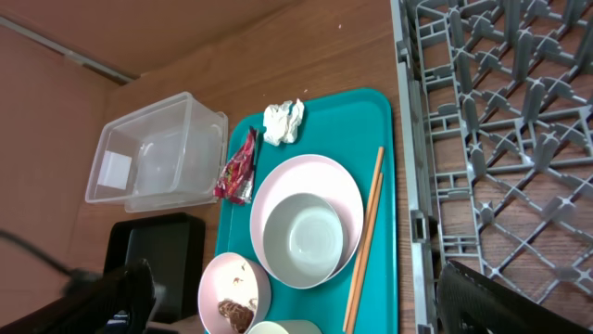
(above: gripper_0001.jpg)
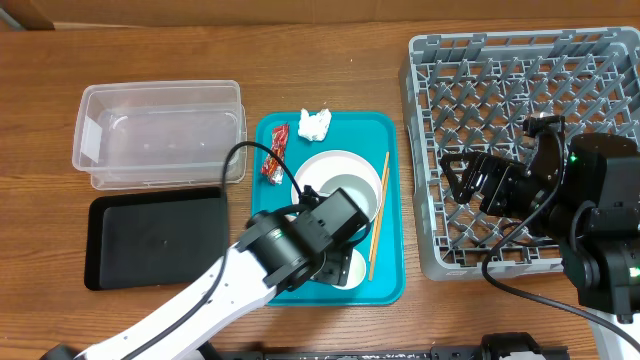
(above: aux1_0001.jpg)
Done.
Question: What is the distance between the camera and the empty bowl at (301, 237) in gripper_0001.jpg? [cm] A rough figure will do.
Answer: around 44 centimetres

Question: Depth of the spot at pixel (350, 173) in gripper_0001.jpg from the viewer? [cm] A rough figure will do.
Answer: around 43 centimetres

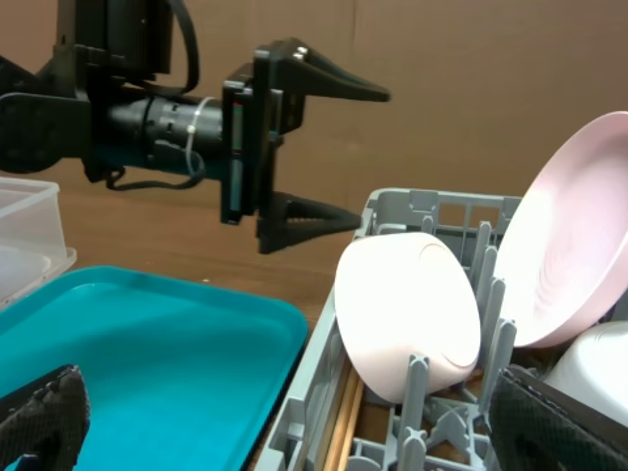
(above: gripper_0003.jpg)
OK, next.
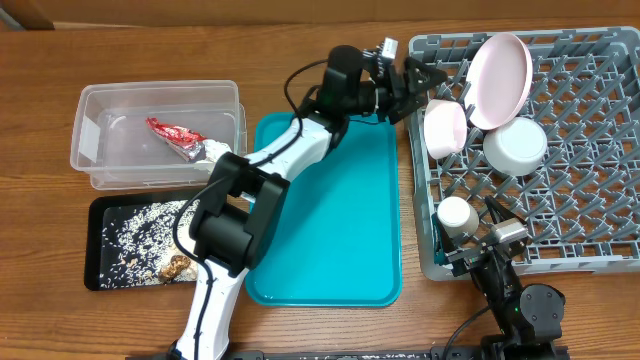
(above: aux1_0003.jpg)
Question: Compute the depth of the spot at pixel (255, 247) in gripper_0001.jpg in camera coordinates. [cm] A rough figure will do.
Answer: around 46 centimetres

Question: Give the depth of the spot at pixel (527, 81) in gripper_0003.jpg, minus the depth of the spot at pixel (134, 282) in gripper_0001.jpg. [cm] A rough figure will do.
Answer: 42 centimetres

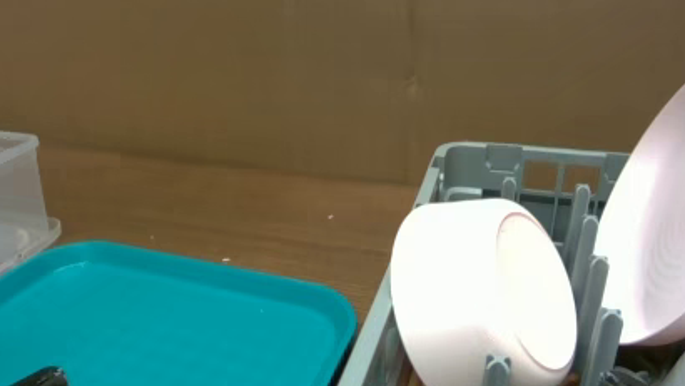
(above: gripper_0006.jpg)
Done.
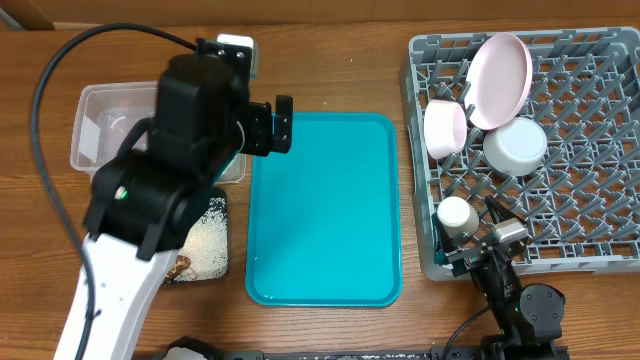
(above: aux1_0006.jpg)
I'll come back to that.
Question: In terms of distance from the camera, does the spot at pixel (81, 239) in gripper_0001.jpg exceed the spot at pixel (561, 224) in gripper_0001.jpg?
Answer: yes

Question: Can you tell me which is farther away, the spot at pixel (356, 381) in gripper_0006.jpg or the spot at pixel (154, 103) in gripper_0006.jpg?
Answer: the spot at pixel (154, 103) in gripper_0006.jpg

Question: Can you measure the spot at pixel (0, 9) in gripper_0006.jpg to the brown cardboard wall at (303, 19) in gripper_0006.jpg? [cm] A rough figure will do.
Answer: around 46 centimetres

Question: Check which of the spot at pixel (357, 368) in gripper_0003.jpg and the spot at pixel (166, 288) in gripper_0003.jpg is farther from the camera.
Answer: the spot at pixel (166, 288) in gripper_0003.jpg

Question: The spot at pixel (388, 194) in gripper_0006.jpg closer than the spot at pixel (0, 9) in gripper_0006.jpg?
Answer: yes

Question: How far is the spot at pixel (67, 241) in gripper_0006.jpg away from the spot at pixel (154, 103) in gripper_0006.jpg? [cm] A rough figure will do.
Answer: around 25 centimetres

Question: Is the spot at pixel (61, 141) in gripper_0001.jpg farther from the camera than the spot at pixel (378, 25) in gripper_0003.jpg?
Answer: yes

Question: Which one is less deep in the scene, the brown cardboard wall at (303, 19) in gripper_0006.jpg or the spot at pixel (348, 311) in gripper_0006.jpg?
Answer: the spot at pixel (348, 311) in gripper_0006.jpg

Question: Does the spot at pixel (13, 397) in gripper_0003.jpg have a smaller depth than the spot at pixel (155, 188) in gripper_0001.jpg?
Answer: yes

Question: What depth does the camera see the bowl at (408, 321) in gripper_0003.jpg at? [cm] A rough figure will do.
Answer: around 24 centimetres

